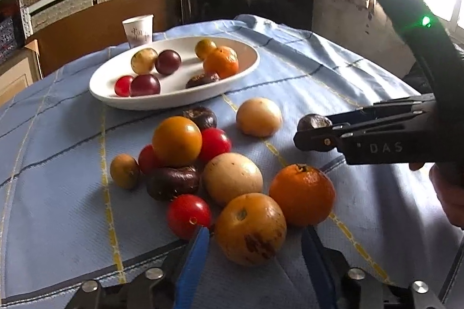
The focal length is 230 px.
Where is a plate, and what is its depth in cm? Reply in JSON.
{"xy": [170, 104], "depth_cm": 22.3}
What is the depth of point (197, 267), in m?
0.095
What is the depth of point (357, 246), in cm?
14.7
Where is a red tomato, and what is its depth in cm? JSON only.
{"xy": [188, 216], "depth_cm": 13.3}
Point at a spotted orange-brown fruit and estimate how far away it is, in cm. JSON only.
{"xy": [250, 229], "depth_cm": 11.8}
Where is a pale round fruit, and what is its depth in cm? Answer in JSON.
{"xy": [232, 177], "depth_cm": 15.3}
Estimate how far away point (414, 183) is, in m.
0.190
